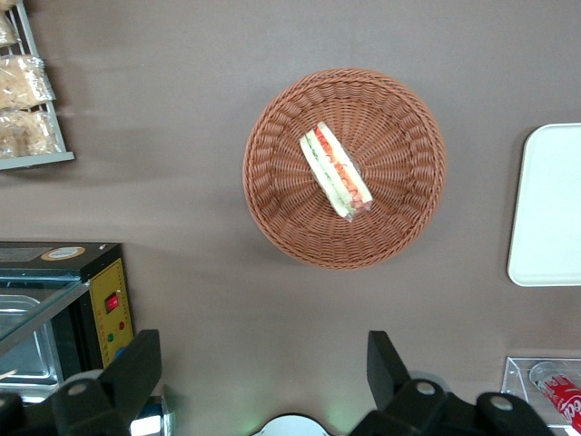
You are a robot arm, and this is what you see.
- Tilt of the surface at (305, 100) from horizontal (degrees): 62
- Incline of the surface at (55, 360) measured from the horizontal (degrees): 2
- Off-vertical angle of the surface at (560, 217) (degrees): 90
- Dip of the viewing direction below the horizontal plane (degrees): 74
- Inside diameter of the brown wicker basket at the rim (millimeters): 273
